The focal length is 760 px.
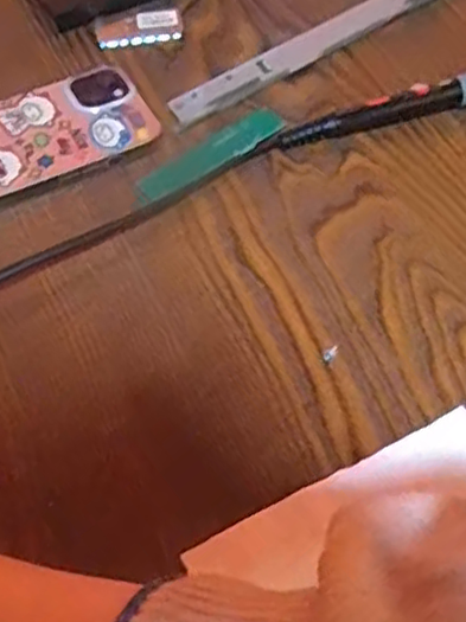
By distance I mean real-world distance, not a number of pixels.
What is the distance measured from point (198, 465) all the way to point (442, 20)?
1.039 ft

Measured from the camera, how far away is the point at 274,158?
0.408 meters

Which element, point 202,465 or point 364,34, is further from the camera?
point 364,34

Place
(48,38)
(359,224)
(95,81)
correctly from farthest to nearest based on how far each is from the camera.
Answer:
(48,38)
(95,81)
(359,224)

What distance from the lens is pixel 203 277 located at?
0.365 m

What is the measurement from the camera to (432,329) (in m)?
0.351

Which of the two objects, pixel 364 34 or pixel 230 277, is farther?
pixel 364 34

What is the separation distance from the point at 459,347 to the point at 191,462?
13.0 centimetres

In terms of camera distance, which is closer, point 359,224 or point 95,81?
point 359,224

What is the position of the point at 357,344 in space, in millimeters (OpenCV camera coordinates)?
(56, 15, 345)

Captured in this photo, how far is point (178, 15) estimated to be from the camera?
47.0 cm

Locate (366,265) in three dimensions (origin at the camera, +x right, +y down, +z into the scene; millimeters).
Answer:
(64, -21, 371)

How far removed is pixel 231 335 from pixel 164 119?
139mm

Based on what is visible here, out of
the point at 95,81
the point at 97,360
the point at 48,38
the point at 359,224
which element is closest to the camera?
the point at 97,360

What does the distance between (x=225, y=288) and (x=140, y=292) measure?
40 mm

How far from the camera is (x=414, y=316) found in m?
0.355

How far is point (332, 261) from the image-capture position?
0.372m

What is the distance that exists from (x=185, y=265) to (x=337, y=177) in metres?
0.096

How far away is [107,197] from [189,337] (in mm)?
92

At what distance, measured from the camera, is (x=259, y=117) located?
41.1 centimetres

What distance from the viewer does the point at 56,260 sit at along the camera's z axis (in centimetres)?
37.1

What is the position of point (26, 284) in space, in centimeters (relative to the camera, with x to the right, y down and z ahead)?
(-9.9, -1.3, 36.4)

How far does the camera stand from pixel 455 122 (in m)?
0.423
